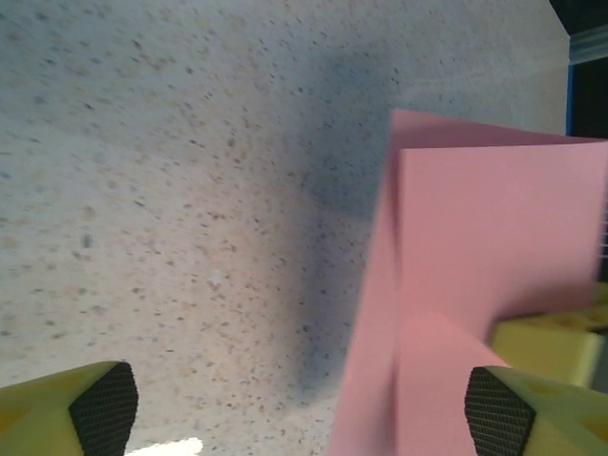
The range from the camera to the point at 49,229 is 15.1cm.
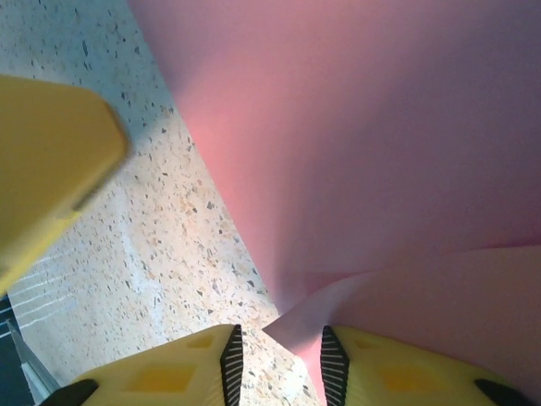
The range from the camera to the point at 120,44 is 12.2cm.
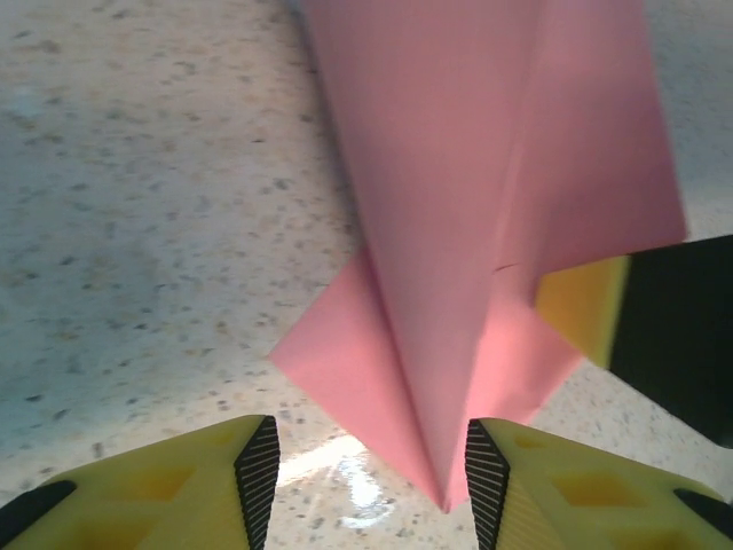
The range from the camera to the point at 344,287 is 16.5cm.
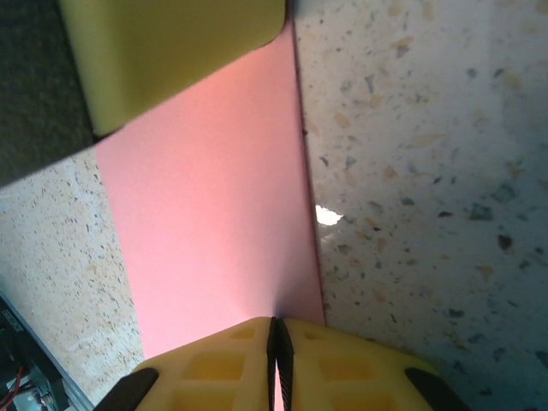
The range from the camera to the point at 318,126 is 6.6cm.
